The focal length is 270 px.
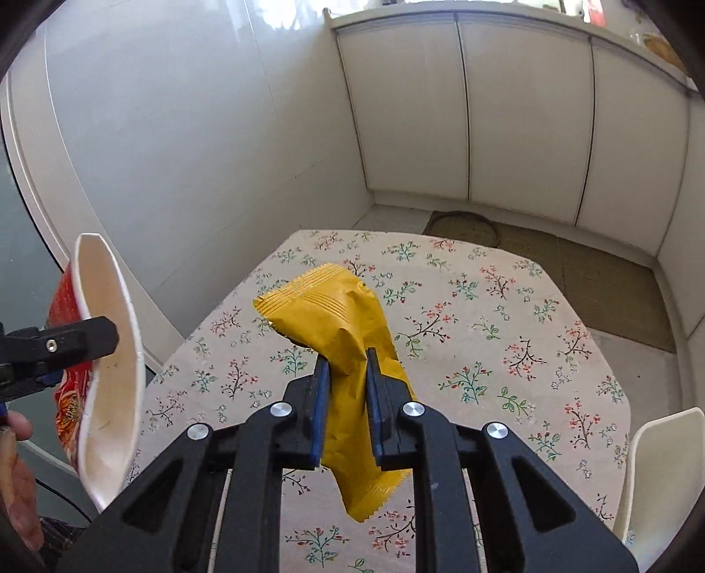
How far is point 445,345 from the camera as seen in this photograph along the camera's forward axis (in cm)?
28.7

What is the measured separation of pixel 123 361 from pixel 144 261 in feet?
1.356

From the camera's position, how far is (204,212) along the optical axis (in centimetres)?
49.4

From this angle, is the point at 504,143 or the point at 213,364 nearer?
the point at 213,364

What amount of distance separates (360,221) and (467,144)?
0.508m

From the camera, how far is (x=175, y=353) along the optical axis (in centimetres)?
35.8

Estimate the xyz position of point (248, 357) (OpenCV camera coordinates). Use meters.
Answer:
(-0.129, 0.086, 0.334)

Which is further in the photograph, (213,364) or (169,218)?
(169,218)

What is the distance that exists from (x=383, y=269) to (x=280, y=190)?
0.427 meters

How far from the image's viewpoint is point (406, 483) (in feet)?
0.645

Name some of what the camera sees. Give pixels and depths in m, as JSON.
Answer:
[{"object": "yellow snack wrapper", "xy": [335, 322], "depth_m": 0.113}, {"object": "tablecloth", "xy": [485, 335], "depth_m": 0.285}, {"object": "white wall", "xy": [198, 132], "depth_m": 0.419}, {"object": "round mat", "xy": [463, 227], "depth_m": 0.881}]

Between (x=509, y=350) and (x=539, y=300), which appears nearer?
(x=509, y=350)

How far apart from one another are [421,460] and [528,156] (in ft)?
2.937

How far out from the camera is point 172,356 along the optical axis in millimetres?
355

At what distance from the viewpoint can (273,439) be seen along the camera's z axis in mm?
67

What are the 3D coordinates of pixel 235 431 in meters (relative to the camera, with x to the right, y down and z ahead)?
(-0.035, 0.044, 0.072)

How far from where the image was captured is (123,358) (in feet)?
0.328

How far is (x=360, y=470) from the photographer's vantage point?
0.323 feet
